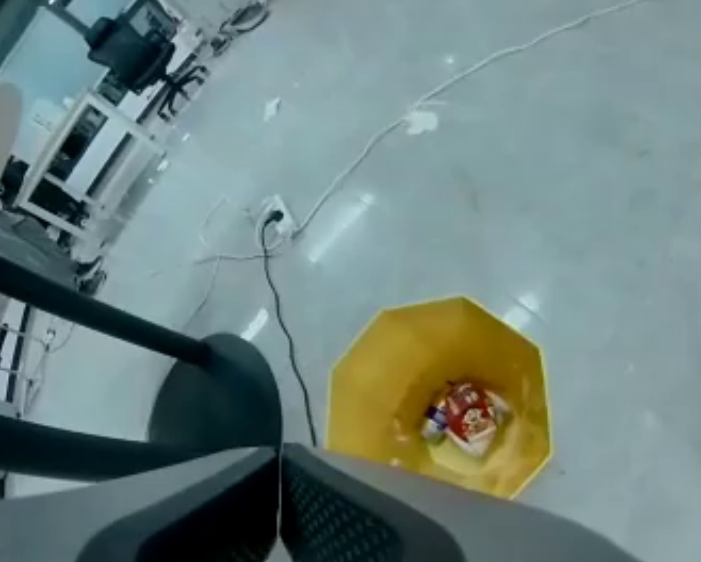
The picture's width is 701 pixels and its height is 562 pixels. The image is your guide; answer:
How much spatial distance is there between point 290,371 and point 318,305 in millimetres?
178

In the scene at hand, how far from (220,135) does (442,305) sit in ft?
6.08

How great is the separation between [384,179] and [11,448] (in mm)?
994

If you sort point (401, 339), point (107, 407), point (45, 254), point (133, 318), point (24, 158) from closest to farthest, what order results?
point (401, 339) → point (133, 318) → point (107, 407) → point (45, 254) → point (24, 158)

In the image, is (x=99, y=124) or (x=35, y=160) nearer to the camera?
(x=35, y=160)

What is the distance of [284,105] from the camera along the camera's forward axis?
1431 mm

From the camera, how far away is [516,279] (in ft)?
1.98

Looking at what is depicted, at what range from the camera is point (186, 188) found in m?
1.63

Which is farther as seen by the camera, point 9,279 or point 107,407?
point 107,407

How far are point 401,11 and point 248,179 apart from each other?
3.560ft

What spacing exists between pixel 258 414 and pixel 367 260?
466mm

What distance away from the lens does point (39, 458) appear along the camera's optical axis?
0.31 m

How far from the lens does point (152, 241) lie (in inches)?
61.87

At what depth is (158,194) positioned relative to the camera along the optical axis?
73.66 inches

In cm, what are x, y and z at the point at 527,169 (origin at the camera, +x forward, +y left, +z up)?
(68.1, -39.9, 24.7)

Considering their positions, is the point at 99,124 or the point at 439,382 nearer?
the point at 439,382

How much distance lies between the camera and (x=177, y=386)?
921 millimetres

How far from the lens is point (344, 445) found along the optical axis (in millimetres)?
358

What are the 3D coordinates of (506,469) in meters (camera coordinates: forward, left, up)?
(0.448, -0.252, -0.287)

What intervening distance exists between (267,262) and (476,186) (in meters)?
0.62

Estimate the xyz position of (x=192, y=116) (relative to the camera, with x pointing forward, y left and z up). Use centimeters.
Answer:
(234.9, 128.2, 142.8)

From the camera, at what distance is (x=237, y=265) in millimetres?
1044

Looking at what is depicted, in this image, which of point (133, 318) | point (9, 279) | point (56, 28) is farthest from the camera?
point (56, 28)
